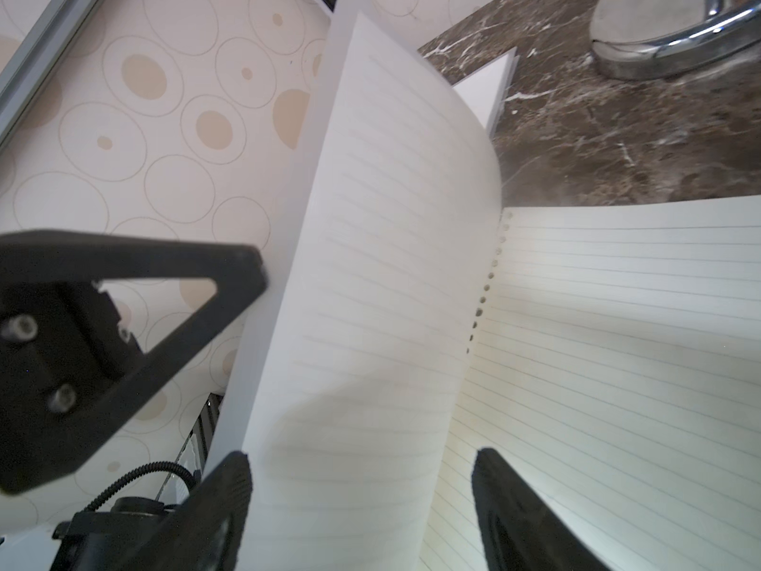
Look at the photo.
Could you tell me how far to the left or right the page near (640, 389) is from the fingers? No need to be exact. Write numbers in words.
=> right fourteen centimetres
Checking alignment with the small notebook near (602, 341): does the arm go left or right?
=> right
If we only count the gripper's forward direction, how far is the page near (640, 389) from the fingertips? No need to be exact. Write numbers in words.
=> six centimetres
